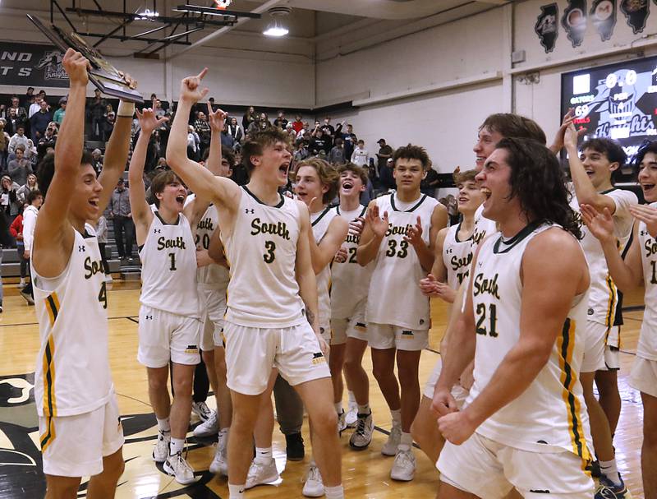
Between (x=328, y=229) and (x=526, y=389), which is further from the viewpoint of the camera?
(x=328, y=229)

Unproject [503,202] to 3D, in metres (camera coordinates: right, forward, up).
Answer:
(0.70, 2.76, 0.19)

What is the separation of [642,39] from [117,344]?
45.4 feet

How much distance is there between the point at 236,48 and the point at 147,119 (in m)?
24.2

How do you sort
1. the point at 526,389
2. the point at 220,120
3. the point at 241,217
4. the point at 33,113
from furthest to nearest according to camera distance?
the point at 33,113, the point at 220,120, the point at 241,217, the point at 526,389

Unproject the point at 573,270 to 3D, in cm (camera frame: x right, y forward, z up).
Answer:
(90, 253, -8)

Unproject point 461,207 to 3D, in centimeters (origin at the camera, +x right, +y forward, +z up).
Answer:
(96, 500, 30)

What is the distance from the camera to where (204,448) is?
5.56 m

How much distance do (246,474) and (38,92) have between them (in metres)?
23.1

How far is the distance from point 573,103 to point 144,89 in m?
15.9

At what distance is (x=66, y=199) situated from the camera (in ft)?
9.80

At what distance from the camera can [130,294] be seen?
572 inches

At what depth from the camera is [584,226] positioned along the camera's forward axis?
197 inches

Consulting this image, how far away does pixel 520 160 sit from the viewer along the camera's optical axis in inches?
108

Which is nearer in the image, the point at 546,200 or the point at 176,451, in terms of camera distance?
the point at 546,200

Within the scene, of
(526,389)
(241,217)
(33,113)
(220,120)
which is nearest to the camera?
(526,389)

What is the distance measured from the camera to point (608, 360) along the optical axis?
4879 mm

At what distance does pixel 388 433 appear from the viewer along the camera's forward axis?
594cm

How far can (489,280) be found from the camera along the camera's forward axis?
2770mm

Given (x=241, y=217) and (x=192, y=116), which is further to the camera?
(x=192, y=116)

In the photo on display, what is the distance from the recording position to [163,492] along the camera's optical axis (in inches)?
184

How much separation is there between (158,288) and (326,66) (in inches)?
971

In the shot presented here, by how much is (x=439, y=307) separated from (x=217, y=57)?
700 inches
